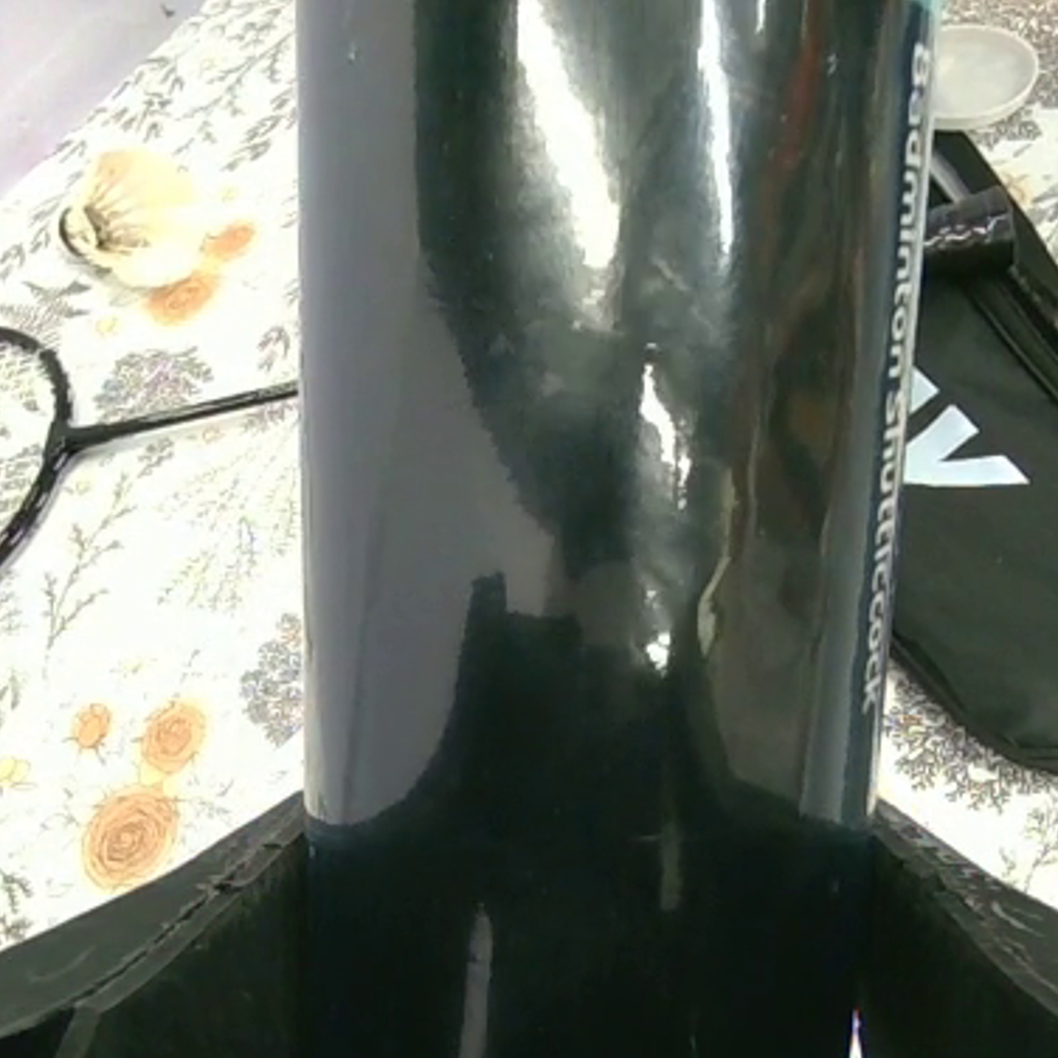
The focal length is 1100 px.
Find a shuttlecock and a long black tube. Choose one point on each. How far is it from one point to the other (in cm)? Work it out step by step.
Shuttlecock: at (136, 212), depth ≈ 56.0 cm
Long black tube: at (612, 232), depth ≈ 8.7 cm
Offset in the image plane ≈ 31.6 cm
Depth offset = 56.0 - 8.7 = 47.3 cm
Distance = √(offset in the image plane² + depth offset²) = √(31.6² + 47.3²) = 56.9 cm
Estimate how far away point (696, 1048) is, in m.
0.10
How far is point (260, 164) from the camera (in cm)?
58.5
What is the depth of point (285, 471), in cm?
47.3
